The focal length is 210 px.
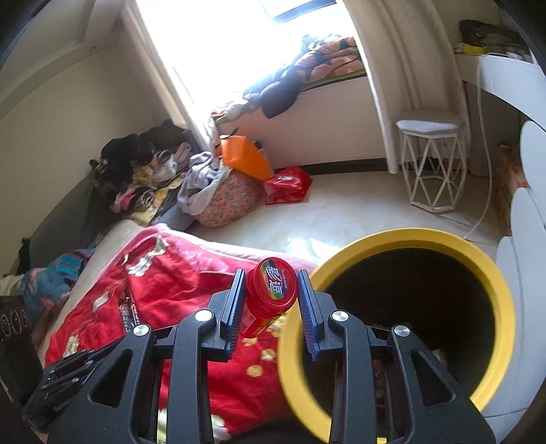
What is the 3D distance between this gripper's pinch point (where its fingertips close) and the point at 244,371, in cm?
16.2

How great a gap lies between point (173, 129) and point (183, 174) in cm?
46.7

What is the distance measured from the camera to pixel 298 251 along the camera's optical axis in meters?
1.082

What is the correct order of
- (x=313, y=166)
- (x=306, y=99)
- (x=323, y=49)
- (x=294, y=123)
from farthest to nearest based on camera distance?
(x=313, y=166), (x=294, y=123), (x=306, y=99), (x=323, y=49)

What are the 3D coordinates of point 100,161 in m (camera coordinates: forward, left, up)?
(1.349, 1.541, 0.567)

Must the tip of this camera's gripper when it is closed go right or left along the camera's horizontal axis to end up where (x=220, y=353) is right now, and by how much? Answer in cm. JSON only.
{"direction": "left", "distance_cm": 2.0}

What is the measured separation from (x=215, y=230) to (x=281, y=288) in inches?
61.74

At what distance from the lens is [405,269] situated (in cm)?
24.5

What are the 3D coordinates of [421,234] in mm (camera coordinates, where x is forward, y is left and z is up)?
(224, -197, -14)

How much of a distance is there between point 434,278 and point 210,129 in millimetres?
1919

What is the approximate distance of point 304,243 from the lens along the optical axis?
110.3 cm

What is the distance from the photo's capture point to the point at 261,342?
0.233 m

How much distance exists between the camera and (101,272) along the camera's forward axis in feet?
2.171

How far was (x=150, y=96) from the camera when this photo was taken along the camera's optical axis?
1.927 metres

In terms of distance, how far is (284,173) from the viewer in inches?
60.95

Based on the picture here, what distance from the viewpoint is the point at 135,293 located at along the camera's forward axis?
38.8 cm

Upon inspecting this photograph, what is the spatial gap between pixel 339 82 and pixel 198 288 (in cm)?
126.3

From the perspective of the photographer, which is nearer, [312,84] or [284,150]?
[312,84]

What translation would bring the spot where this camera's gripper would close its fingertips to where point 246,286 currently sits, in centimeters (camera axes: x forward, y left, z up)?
(-1.5, 1.5, 0.2)

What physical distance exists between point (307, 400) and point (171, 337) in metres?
0.154

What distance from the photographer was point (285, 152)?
1581 millimetres

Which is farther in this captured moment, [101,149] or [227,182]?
[101,149]

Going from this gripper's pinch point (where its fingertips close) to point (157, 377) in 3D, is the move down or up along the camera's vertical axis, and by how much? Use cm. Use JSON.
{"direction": "down", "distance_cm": 2.2}

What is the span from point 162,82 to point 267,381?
214.0 cm

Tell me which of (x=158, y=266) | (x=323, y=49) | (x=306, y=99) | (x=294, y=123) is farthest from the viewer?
(x=294, y=123)

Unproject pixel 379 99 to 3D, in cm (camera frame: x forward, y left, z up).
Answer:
(76.0, -50.8, 58.3)

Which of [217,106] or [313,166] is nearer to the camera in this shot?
[313,166]
